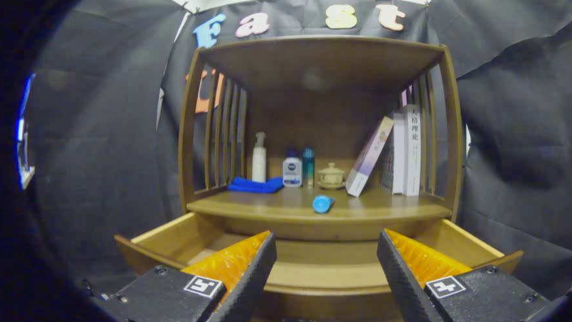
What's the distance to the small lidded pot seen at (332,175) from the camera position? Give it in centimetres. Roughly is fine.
Approximately 60 centimetres.
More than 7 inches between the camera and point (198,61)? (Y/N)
Y.
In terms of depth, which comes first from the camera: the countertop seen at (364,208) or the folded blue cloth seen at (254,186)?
The countertop is in front.
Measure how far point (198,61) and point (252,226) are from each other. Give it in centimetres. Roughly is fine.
Roughly 46 centimetres in a straight line.
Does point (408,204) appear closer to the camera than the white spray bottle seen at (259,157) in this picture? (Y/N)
Y.
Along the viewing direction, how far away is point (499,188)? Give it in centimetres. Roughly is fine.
Around 51 centimetres.
